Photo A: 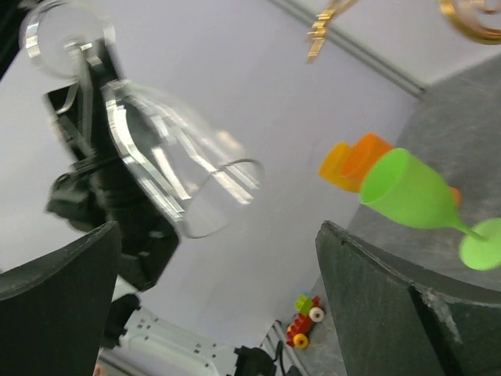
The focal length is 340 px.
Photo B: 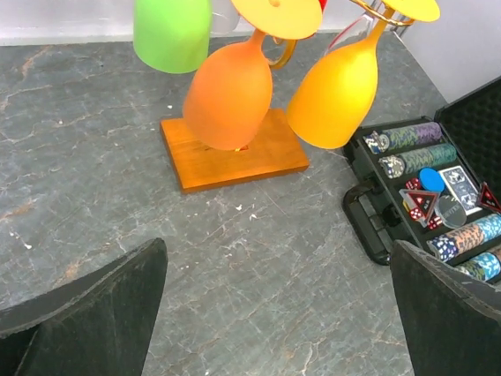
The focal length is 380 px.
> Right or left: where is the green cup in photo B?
Left.
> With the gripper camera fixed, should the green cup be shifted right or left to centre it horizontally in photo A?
Left.
